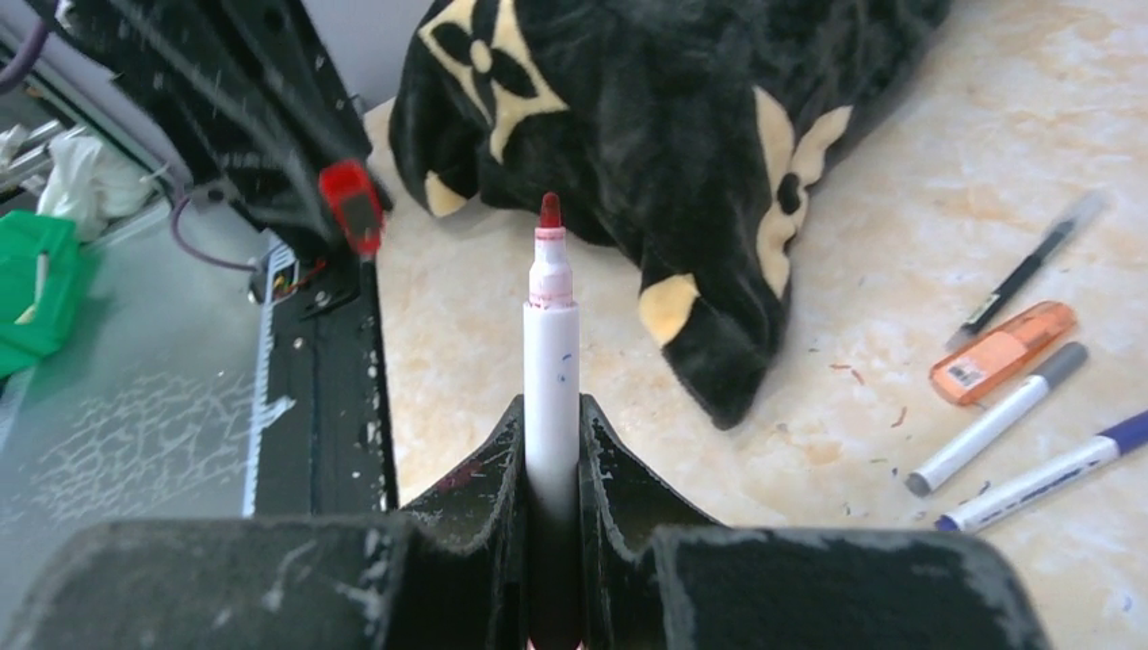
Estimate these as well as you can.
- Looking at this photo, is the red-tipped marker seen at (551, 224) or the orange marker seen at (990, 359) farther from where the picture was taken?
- The orange marker.
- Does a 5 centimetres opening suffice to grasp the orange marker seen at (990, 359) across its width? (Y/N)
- Y.
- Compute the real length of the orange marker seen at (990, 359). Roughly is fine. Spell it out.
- Nine centimetres.
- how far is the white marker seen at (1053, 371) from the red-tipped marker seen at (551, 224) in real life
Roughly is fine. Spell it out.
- Thirty-four centimetres.
